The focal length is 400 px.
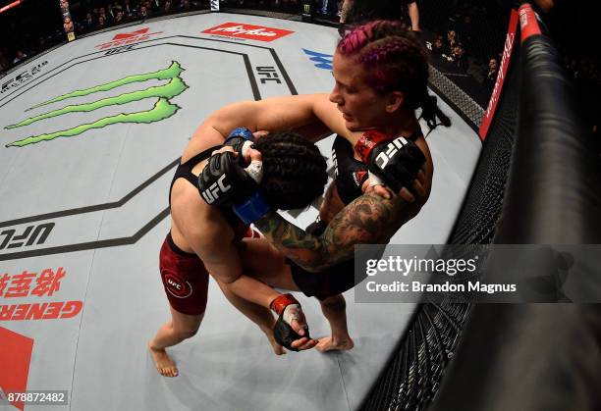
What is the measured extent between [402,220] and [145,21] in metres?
10.0

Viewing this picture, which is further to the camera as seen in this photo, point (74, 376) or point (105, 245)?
point (105, 245)

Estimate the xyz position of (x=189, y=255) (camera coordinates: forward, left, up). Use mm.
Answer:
(1614, 452, -203)

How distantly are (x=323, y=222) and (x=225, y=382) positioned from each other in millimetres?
953

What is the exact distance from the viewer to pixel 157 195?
3.29 m

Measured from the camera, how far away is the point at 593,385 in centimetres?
46

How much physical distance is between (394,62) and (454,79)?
3808 millimetres

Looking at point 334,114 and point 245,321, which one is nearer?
point 334,114

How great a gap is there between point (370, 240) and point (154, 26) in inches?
353

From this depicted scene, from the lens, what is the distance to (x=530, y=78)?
4.68ft

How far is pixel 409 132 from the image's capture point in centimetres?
136

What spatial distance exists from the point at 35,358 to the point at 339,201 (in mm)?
1911

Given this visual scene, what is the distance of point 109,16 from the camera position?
10.6 metres

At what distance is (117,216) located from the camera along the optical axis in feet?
10.2

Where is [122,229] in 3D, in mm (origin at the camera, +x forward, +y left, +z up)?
(2982, 1334, -176)

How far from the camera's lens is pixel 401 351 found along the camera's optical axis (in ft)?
6.66

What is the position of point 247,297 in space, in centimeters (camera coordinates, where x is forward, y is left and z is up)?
(147, 19, -34)

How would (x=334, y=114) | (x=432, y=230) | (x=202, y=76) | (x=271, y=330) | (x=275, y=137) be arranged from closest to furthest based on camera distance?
(x=275, y=137)
(x=334, y=114)
(x=271, y=330)
(x=432, y=230)
(x=202, y=76)

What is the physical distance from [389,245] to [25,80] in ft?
24.6

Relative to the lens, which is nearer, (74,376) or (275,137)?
(275,137)

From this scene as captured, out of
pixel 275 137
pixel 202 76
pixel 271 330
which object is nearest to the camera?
pixel 275 137

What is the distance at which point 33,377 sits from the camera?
82.6 inches

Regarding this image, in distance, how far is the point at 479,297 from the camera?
2.10 ft
